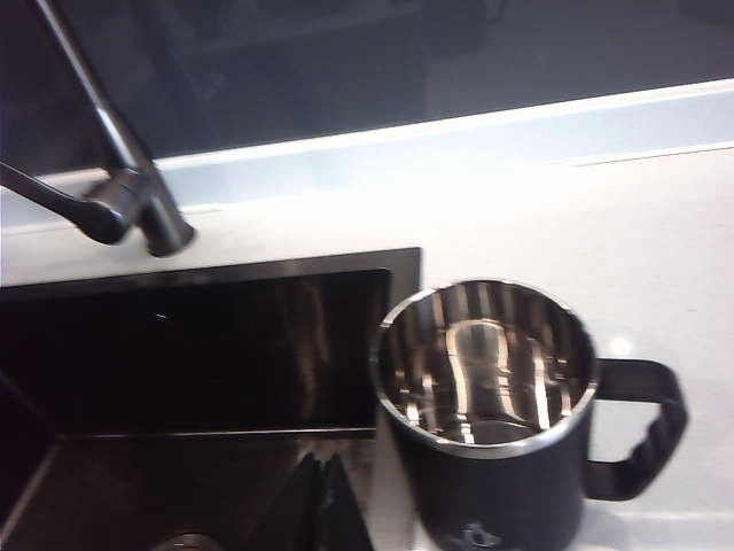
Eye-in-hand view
Operator: From the camera, how far is the spot at (325, 310)?
Robot: 0.440 meters.
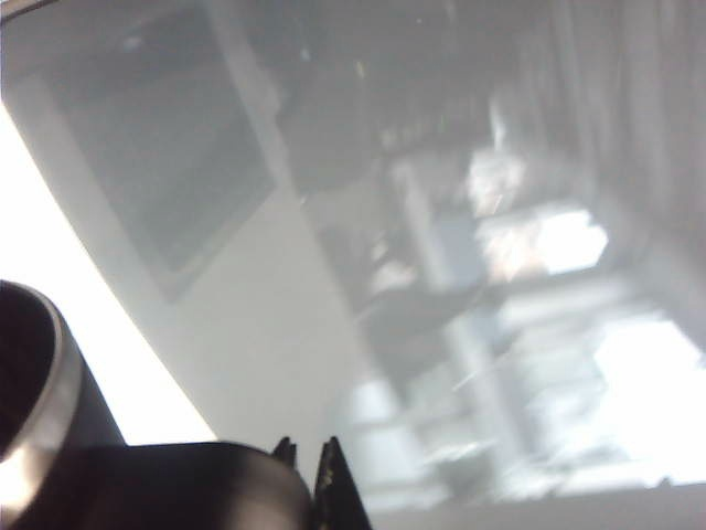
Operator: From the camera, how far is the spot at (663, 367)?
Robot: 0.355 meters.
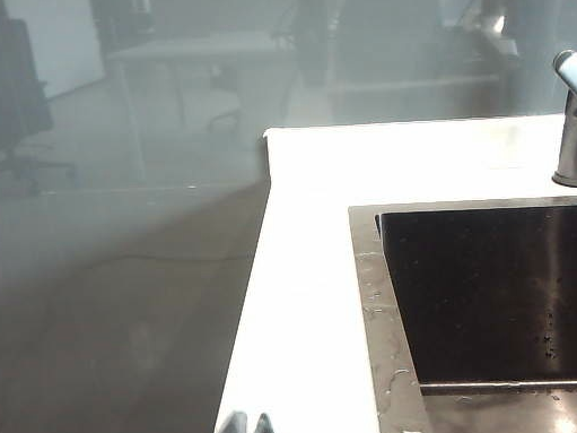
Operator: From the camera, how far is the spot at (38, 164)?
Robot: 0.638 meters.
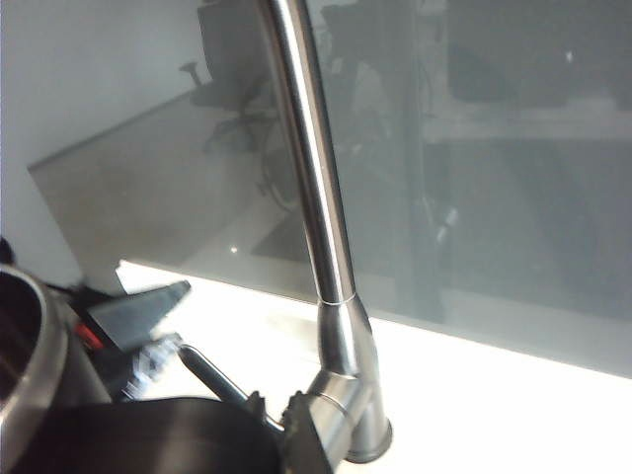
Operator: From the camera, how far is the spot at (35, 77)?
Robot: 0.422 meters.
